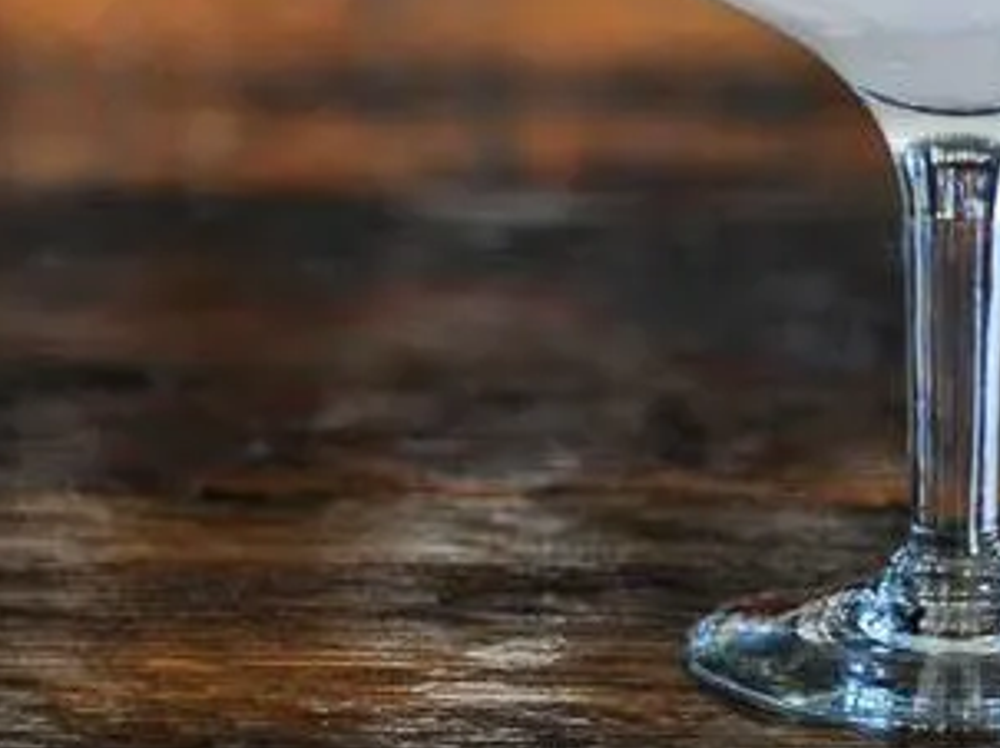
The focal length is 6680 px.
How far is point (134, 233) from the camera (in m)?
1.062
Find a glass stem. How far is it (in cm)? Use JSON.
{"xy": [955, 388], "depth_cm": 84.4}
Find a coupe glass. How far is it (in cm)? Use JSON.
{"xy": [958, 44], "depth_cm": 82.4}
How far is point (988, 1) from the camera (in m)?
0.813
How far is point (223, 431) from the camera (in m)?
0.938
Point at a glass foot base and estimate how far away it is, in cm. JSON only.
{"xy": [951, 673], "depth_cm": 82.5}
